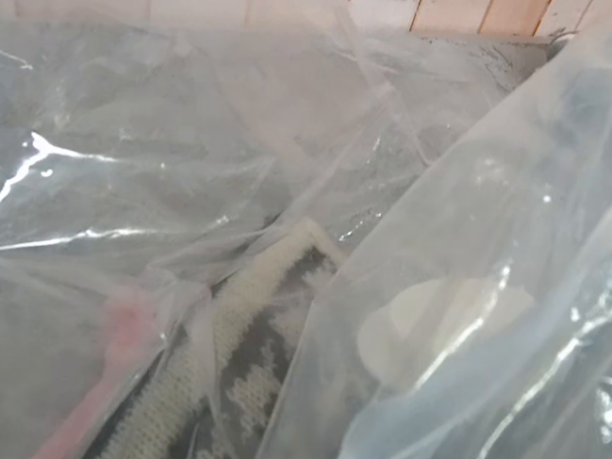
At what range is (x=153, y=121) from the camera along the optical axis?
35.8cm

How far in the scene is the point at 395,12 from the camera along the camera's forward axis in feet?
1.56

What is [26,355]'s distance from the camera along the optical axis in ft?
0.90

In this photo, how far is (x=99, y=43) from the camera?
382 millimetres

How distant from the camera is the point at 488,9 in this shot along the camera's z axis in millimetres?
501

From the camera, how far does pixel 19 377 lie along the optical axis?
0.882 feet
